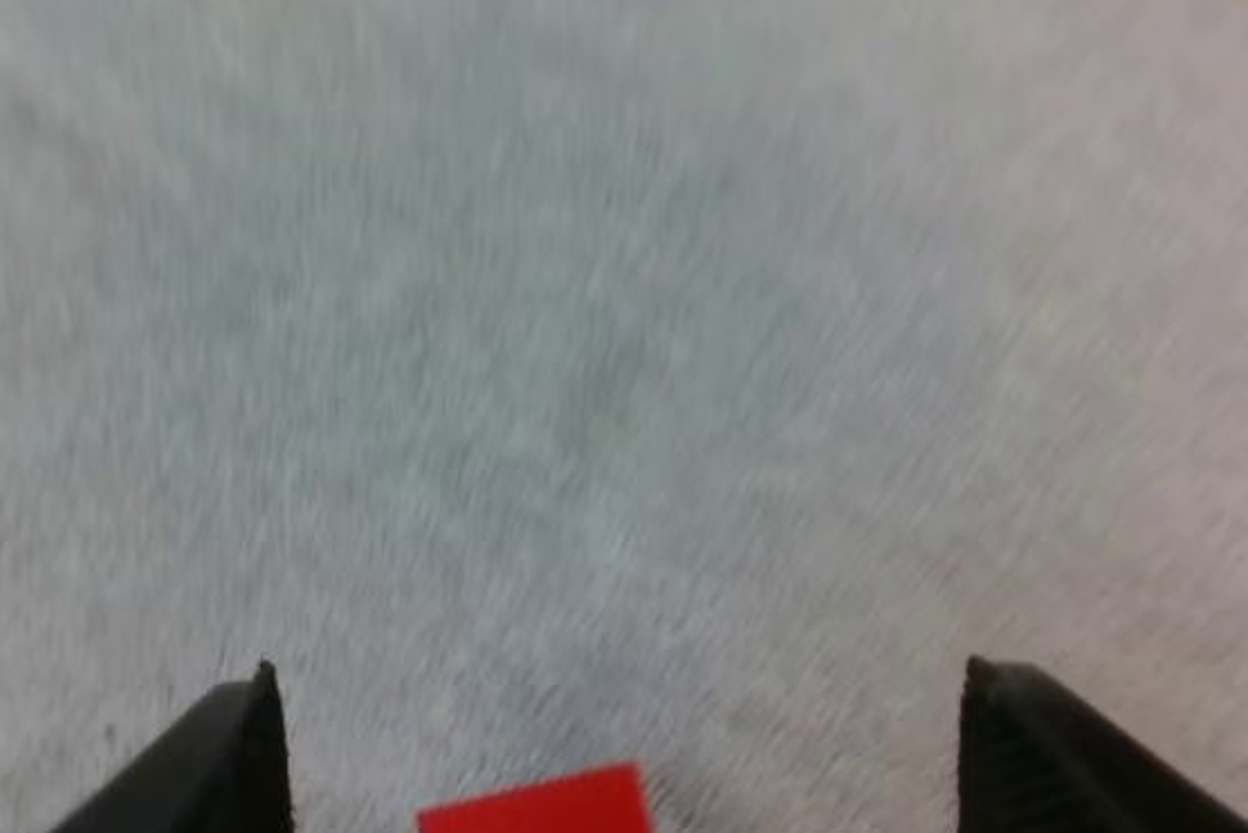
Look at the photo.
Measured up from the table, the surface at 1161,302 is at 0.0 centimeters.
